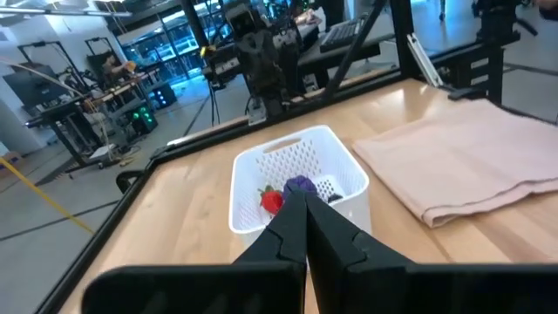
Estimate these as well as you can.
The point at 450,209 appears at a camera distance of 29 cm.
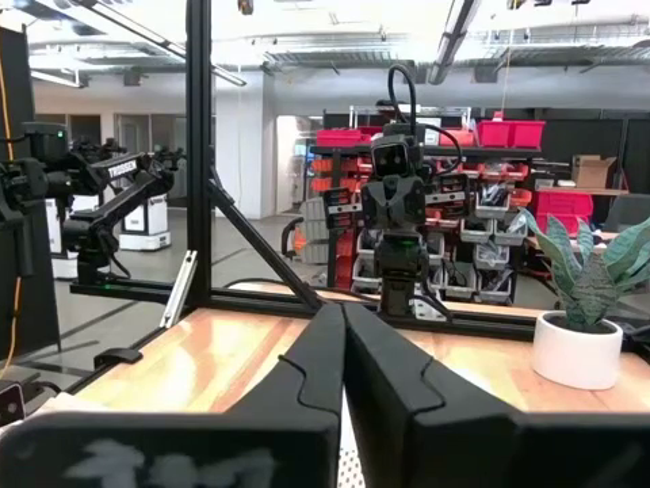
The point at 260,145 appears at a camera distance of 572 cm.
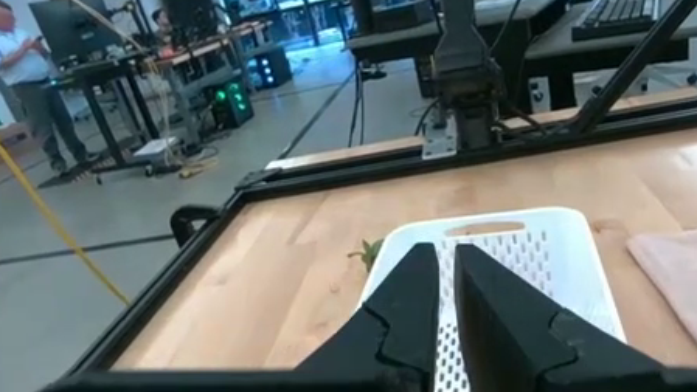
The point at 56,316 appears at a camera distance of 236 cm.
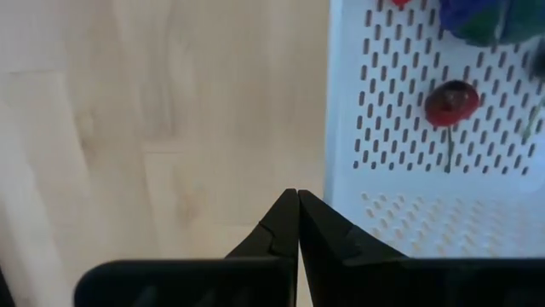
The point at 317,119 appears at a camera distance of 16 cm.
